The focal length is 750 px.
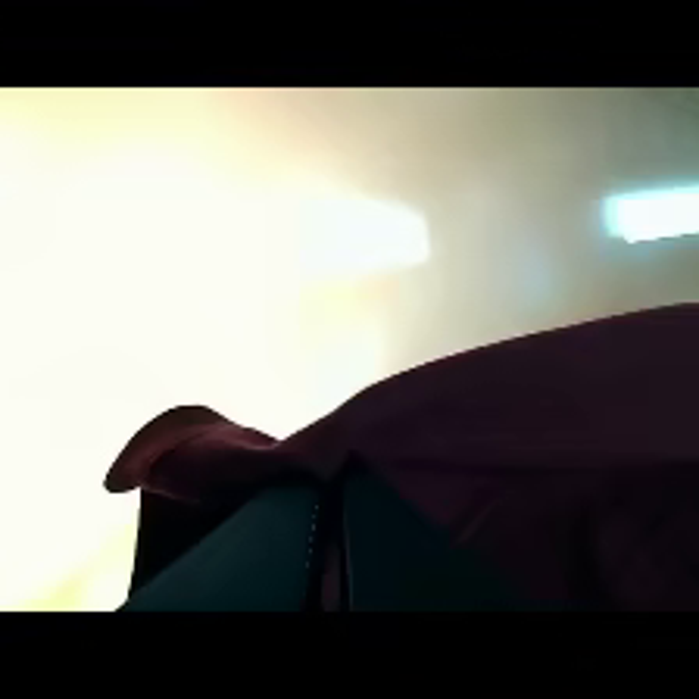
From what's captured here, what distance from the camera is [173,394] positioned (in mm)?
275

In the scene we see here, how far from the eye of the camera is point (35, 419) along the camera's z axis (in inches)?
10.06

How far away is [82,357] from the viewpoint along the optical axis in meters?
0.26

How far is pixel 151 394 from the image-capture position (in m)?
0.27

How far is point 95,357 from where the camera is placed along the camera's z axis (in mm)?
263

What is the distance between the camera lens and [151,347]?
0.27 metres

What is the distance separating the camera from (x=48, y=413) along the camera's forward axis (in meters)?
0.26
